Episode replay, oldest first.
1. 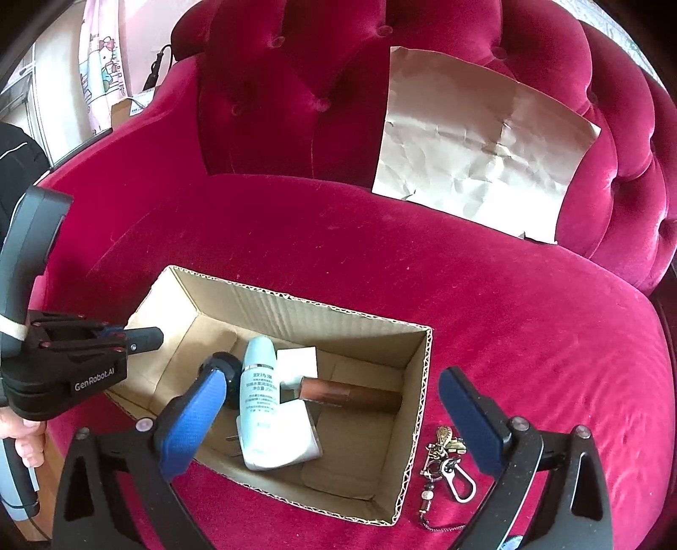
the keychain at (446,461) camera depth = 15 centimeters
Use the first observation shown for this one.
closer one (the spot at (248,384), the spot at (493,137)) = the spot at (248,384)
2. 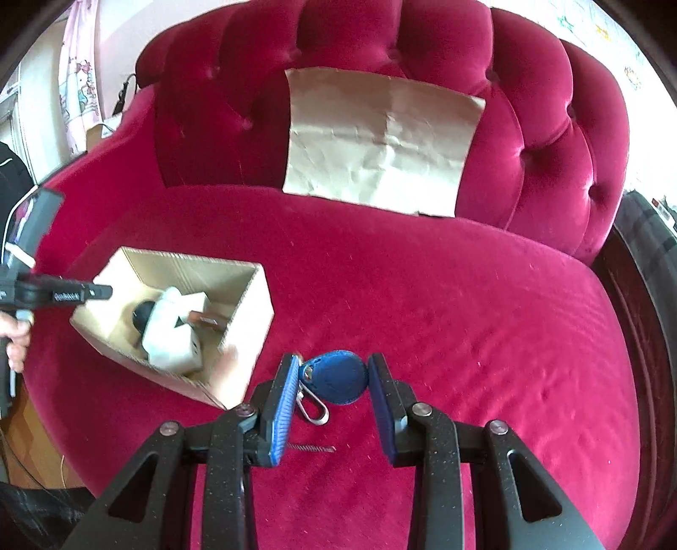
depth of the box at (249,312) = 21 centimeters
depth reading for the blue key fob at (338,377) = 11 centimeters
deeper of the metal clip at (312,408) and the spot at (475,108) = the spot at (475,108)
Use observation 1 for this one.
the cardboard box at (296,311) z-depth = 18 centimeters
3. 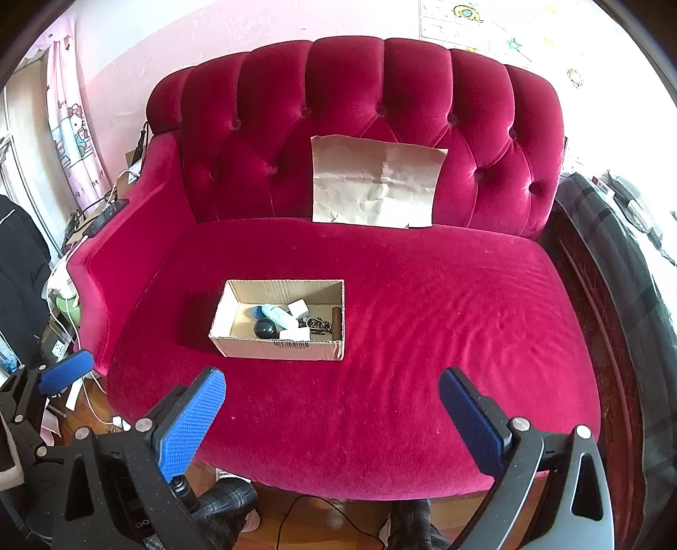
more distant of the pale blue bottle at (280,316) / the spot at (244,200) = the spot at (244,200)
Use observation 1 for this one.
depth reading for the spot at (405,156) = 33 centimeters
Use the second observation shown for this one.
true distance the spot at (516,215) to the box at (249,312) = 48 centimeters
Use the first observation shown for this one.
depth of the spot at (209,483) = 15 centimeters
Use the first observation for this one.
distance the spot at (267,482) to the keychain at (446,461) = 13 centimeters
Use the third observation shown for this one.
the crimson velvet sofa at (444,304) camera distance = 48 centimeters
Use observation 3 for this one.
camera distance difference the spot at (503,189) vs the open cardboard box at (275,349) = 16 centimeters
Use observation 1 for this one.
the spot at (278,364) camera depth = 18 centimeters
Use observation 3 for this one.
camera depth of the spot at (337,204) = 63 centimeters
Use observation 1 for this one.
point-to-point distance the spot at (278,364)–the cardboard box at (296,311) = 4 centimeters
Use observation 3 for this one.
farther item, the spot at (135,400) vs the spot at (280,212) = the spot at (280,212)
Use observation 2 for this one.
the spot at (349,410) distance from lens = 21 centimeters
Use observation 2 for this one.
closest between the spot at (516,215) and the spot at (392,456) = the spot at (392,456)
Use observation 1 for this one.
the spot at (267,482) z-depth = 13 centimeters
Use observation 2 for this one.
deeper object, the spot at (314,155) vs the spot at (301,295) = the spot at (314,155)
